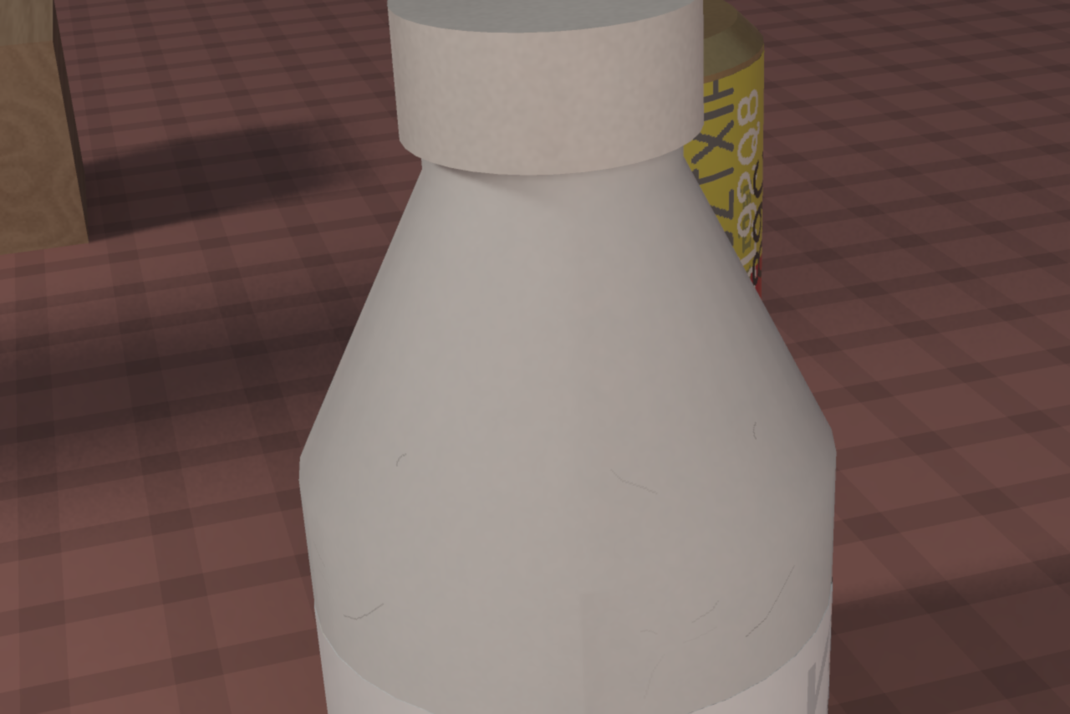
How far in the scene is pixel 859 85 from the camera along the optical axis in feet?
2.222

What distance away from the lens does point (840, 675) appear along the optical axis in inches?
12.50

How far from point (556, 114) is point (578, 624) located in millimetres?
47

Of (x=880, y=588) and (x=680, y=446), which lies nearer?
(x=680, y=446)

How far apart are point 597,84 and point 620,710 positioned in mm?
59

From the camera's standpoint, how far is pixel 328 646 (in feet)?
0.564

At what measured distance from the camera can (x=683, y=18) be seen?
0.483ft

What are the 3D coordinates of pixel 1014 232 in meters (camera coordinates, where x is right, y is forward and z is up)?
(0.154, 0.522, 0.040)

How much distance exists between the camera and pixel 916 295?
48.0 centimetres

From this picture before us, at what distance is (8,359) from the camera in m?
0.471

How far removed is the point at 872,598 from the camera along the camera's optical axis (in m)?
0.341

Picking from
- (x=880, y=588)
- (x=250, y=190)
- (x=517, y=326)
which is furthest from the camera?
(x=250, y=190)

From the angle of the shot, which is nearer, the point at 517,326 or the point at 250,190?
the point at 517,326

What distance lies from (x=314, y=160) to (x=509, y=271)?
1.590 feet

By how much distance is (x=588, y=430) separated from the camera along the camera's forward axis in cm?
15.0

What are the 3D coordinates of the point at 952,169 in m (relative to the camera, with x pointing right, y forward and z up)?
(0.149, 0.578, 0.067)

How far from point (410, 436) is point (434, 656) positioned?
2.2cm

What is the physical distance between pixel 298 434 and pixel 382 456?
0.877ft

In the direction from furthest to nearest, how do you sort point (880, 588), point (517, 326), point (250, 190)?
point (250, 190)
point (880, 588)
point (517, 326)

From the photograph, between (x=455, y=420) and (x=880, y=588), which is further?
(x=880, y=588)

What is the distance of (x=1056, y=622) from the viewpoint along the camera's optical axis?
330 millimetres

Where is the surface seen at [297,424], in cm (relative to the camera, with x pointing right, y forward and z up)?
(-6.2, 42.5, -1.8)

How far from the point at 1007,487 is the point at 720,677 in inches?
9.41
